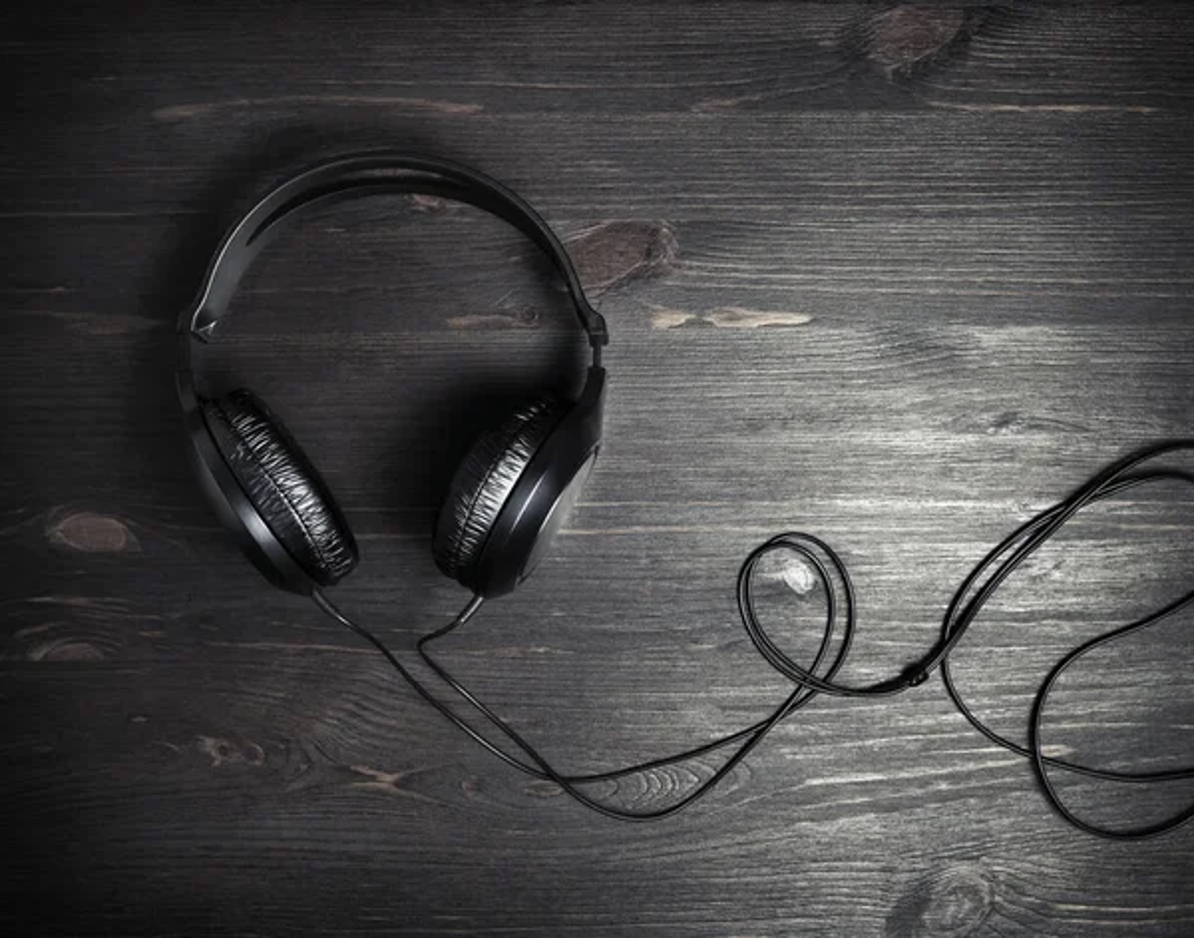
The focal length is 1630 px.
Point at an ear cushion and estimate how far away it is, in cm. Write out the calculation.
Position in the image: (281, 484)
Endpoints: (223, 397), (343, 574)
Size in the image = √((343 − 223)² + (574 − 397)²) = 214 px
Physical size ≈ 8.9 cm
Depth = focal length × physical size / size in the image = 1630 × 8.9 / 214 = 67.8 cm
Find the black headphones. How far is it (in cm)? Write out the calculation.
Position in the image: (291, 486)
Endpoints: (219, 251), (542, 558)
Size in the image = √((542 − 219)² + (558 − 251)²) = 446 px
Physical size ≈ 18.4 cm
Depth = focal length × physical size / size in the image = 1630 × 18.4 / 446 = 67.2 cm
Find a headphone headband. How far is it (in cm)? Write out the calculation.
Position in the image: (369, 184)
Endpoints: (217, 251), (536, 212)
Size in the image = √((536 − 217)² + (251 − 212)²) = 321 px
Physical size ≈ 13.5 cm
Depth = focal length × physical size / size in the image = 1630 × 13.5 / 321 = 68.6 cm
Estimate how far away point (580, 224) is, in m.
0.754
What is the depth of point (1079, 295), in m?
0.759
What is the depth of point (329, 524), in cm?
69.1
